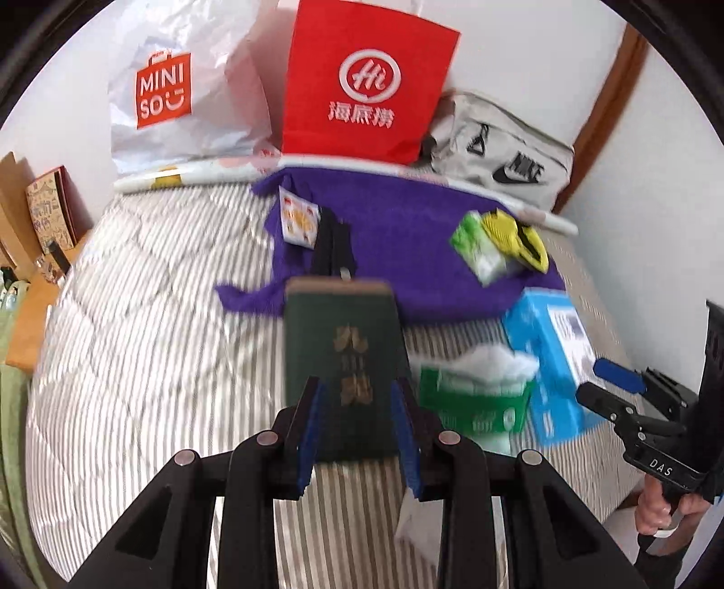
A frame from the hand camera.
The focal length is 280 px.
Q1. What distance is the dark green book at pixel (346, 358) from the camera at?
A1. 6.4 in

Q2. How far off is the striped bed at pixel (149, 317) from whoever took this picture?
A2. 8.2 in

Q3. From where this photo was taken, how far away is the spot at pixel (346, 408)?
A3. 5.7 in

